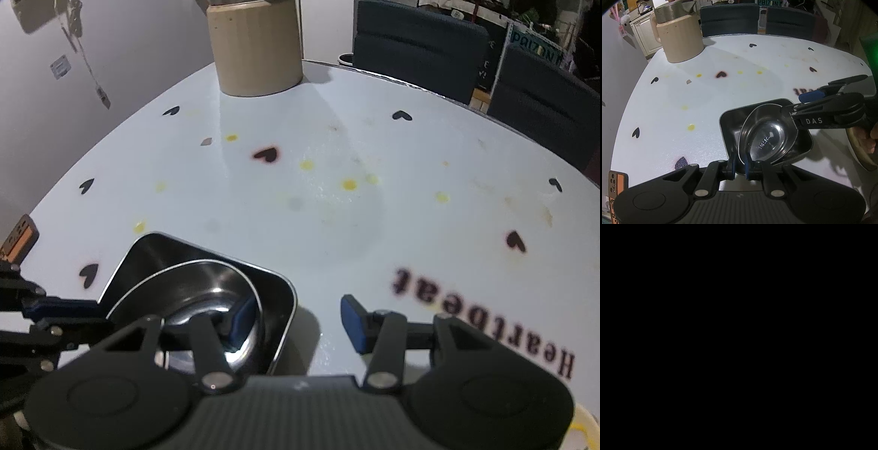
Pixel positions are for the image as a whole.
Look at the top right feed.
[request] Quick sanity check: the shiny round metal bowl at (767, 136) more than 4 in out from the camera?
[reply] Yes
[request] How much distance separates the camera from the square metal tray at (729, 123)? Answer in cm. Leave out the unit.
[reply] 21.5
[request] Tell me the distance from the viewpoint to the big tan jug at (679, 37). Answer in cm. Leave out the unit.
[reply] 29.0
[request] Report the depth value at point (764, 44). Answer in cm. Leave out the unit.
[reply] 40.9
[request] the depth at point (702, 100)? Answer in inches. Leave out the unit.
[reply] 11.0
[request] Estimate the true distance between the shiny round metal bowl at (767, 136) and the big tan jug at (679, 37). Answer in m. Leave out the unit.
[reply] 0.369
